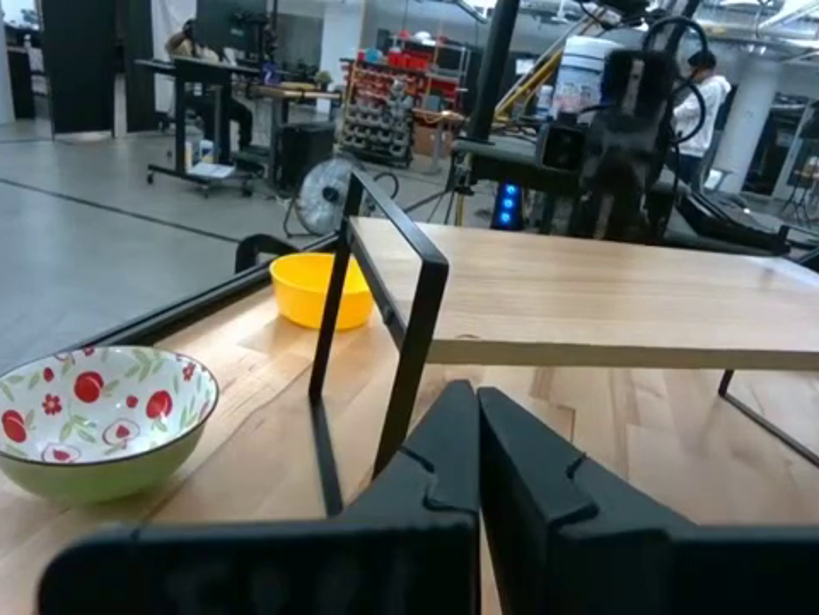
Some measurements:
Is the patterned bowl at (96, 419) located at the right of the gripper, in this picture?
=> No.
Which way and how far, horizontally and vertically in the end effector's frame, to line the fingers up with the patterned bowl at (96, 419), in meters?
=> Left 0.210 m, down 0.115 m.
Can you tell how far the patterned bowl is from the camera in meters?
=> About 0.326 m.
